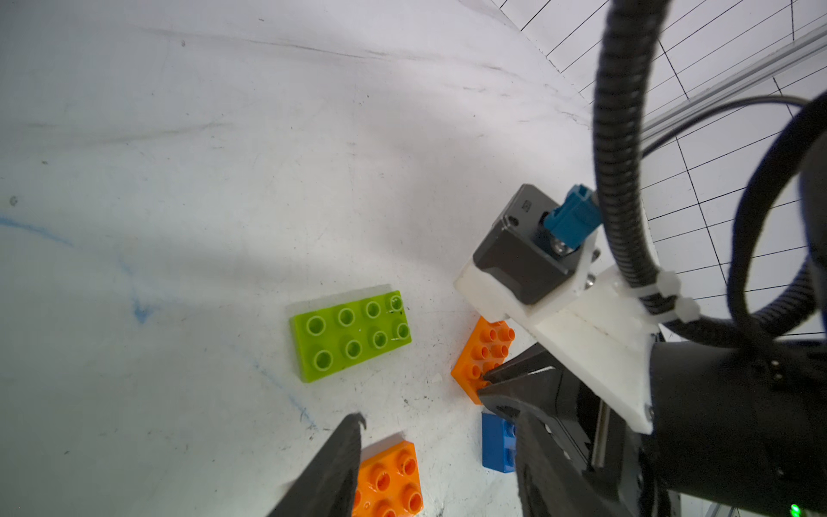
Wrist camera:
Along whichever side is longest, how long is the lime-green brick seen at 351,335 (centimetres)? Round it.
Roughly 6 cm.

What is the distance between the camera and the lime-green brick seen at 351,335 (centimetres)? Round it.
It's about 16 cm away.

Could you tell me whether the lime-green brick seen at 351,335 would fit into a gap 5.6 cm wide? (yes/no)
Yes

